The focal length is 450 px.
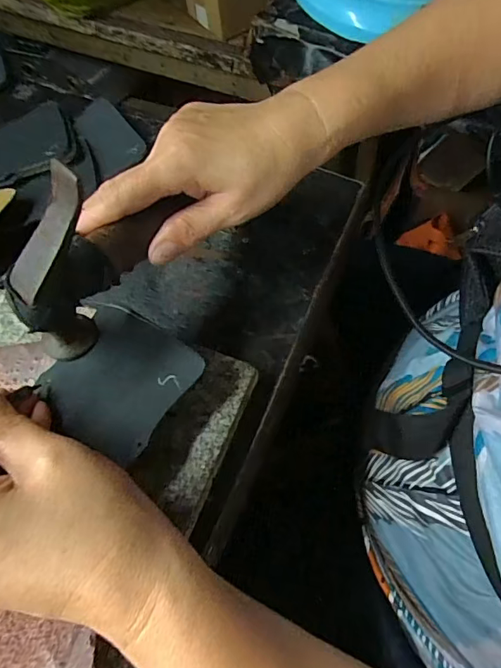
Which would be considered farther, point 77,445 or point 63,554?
point 77,445

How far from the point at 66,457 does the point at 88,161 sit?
27.4 centimetres

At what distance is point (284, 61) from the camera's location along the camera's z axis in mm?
606

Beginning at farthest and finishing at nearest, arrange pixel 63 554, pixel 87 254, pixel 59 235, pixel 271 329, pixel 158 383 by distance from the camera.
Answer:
pixel 271 329 → pixel 158 383 → pixel 87 254 → pixel 59 235 → pixel 63 554

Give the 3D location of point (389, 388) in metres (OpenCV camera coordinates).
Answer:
(0.114, 0.043, 0.364)

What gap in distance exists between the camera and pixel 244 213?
24.8cm

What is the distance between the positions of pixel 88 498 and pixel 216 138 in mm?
179

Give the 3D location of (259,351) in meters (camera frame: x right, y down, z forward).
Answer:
(0.007, 0.011, 0.307)

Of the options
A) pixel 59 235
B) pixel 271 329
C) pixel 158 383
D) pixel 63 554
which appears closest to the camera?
pixel 63 554

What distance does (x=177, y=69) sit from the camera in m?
0.936

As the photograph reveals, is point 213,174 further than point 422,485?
No

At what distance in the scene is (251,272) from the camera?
1.084ft

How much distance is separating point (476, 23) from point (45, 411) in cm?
33.9

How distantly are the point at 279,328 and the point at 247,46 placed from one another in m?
0.526

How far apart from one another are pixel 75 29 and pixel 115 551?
1.174 metres

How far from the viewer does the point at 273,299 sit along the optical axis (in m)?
0.321

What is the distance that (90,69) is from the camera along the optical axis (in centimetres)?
111.2

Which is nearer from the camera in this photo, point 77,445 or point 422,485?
point 77,445

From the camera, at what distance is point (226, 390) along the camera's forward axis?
28.0cm

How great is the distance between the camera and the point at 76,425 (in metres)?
0.259

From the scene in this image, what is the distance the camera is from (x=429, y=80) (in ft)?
0.846

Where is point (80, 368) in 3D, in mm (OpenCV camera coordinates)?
(-97, 19, 269)

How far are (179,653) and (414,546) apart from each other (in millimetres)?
200
